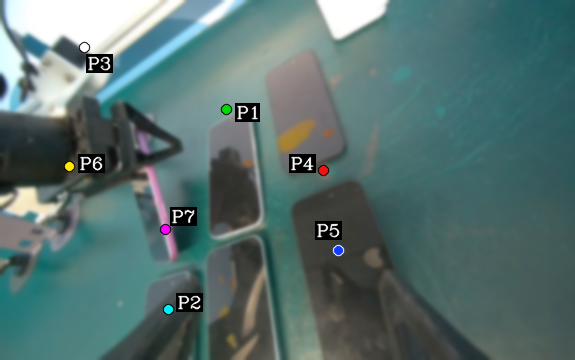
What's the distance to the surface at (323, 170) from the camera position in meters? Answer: 0.209 meters, roughly.
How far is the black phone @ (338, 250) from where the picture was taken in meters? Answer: The camera is 0.175 meters from the black phone @ (338, 250).
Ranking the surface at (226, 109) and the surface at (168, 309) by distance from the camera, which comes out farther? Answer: Probably the surface at (226, 109).
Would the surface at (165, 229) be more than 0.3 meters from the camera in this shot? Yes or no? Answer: no
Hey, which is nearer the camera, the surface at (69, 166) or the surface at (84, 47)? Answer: The closer one is the surface at (69, 166).
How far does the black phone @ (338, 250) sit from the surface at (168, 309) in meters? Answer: ~0.131 meters
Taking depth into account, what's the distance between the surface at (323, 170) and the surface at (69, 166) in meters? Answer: I get 0.227 meters.
